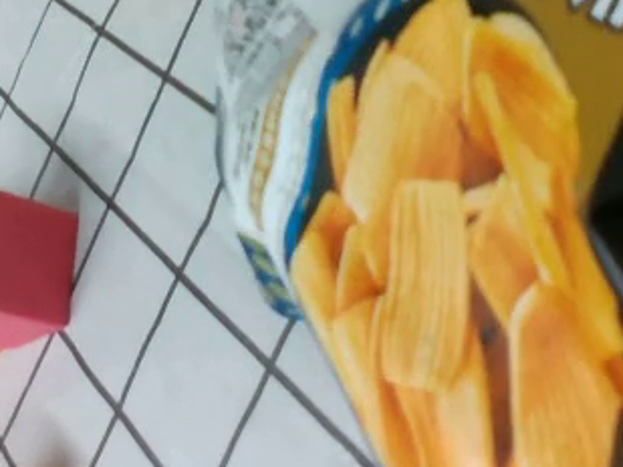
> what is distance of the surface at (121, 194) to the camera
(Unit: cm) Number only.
33.0
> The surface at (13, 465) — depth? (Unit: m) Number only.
0.348
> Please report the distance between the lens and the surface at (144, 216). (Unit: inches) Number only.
12.6
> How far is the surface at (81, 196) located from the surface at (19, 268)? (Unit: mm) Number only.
27
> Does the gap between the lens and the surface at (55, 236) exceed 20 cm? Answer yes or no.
yes
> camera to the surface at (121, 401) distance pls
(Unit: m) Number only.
0.308
